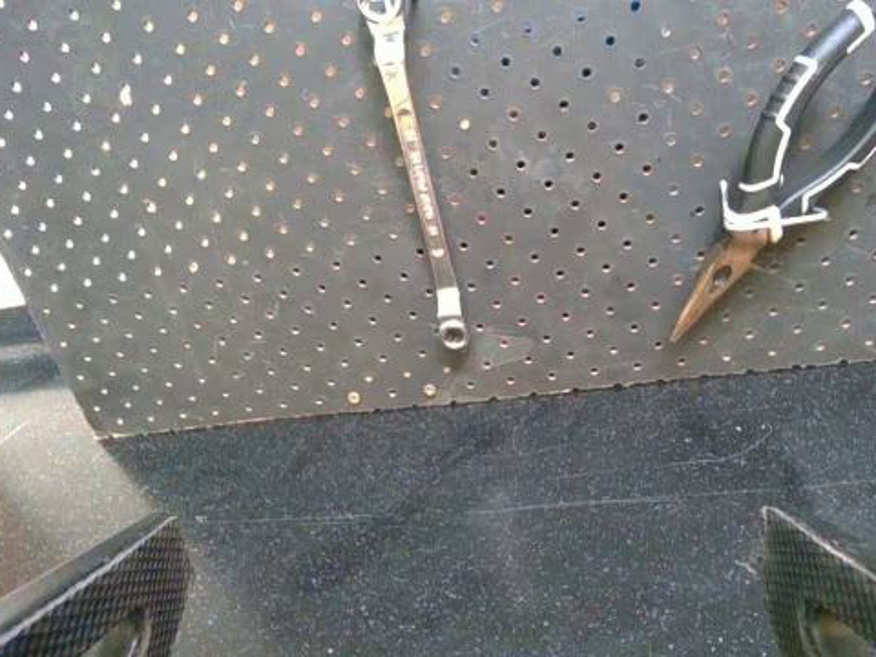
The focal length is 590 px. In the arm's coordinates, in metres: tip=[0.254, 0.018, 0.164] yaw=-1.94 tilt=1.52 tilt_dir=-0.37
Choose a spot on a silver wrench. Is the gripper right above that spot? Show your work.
Silver wrench: at (417, 165)
Spot straight below the gripper: below the image
Offset right in the image ≈ -0.036 m
Offset up in the image ≈ 0.245 m
Image right, in the arm's axes = (cos(yaw), sin(yaw)) = (cos(-1.94), sin(-1.94)) = (-0.361, -0.933)
Image up, in the arm's axes = (-sin(yaw), cos(yaw)) = (0.933, -0.361)
Move = offset right · image right + offset up · image up = -0.036 · (-0.361, -0.933) + 0.245 · (0.933, -0.361) = (0.242, -0.055) m
Goal = tip + move = (0.254, 0.018) + (0.242, -0.055) = (0.496, -0.037) m
Length of the move = √(0.242² + (-0.055)²) = 0.248 m
Lined up (within 0.02 m)? 0.248 ≥ 0.02, so no
